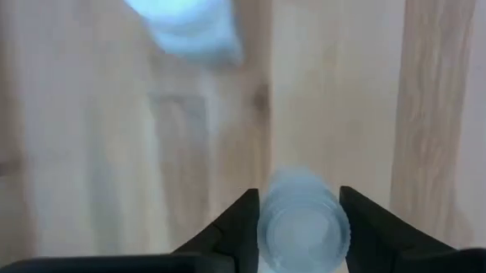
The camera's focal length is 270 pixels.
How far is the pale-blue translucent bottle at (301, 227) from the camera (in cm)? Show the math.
Actual span ≈ 2.9 cm
Endpoints: (258, 227), (349, 227)
Span in the image = 349 - 258 = 91 px
Distance = focal length × actual span / span in the image = 270 × 2.9 / 91 = 8.6 cm
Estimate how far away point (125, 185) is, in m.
0.19
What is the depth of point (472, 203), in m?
0.20
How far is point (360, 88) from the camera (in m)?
0.18
